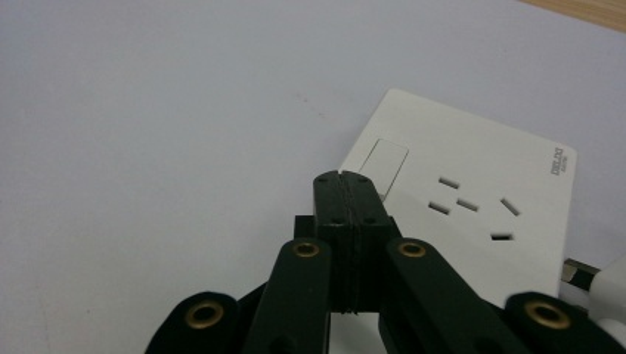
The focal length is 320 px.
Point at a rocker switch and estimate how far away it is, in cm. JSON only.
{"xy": [387, 161], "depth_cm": 13.3}
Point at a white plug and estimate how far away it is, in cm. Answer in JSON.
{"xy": [606, 291], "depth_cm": 9.6}
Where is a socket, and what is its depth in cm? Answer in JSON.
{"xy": [470, 205], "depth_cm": 12.1}
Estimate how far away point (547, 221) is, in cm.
11.6
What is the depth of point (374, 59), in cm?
20.7
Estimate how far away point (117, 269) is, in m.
0.14
